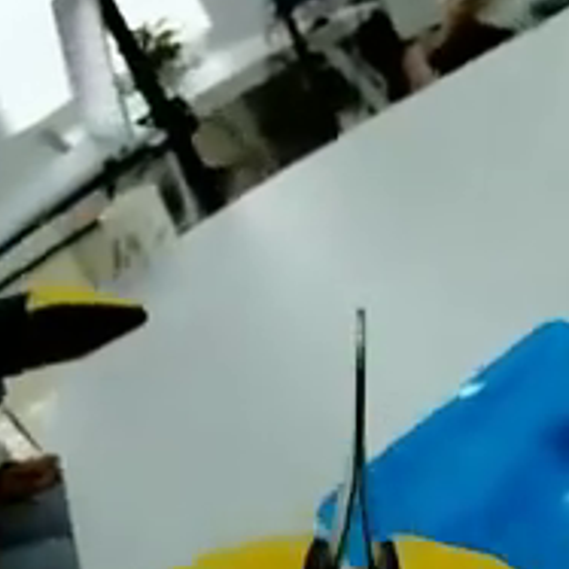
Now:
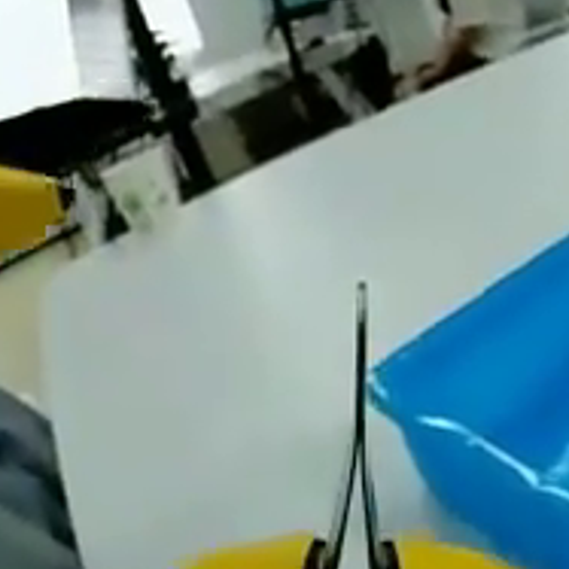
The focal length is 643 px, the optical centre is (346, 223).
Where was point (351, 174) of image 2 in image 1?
[350, 186]
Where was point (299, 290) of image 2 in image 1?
[291, 345]
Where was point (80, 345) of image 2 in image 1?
[90, 400]
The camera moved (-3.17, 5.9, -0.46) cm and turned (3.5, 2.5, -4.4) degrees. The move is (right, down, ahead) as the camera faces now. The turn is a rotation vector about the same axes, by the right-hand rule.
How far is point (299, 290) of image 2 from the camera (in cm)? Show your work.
Same point in image 1: (291, 345)
Lens distortion: small
Corrected for the turn = (291, 345) rotated by (-3.5, -2.5, 4.4) degrees = (251, 381)
Disparity in y = 381 - 290 = 91 px
Pixels from centre = 381 - 223 = 158 px
Depth = (focal length * move down - pixels from centre * move ahead) / disparity = (643 * 5.9 - 158 * (-0.46)) / 91 = (3793.7 - (-72.68)) / 91 = 3866.38 / 91 = 42.5 cm
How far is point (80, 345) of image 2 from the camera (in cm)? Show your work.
Same point in image 1: (90, 400)
Lens distortion: too large to triangulate
Depth: about 45.7 cm
